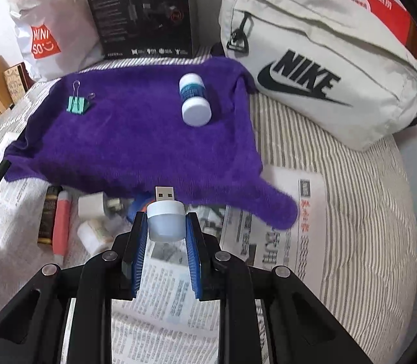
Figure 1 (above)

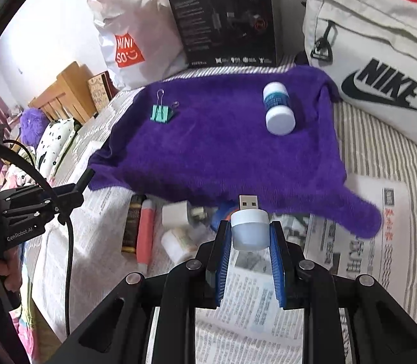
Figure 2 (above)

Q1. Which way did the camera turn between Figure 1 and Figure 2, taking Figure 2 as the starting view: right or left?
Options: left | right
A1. right

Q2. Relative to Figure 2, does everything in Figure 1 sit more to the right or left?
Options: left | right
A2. left

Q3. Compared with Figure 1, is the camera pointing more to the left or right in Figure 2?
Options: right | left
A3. left

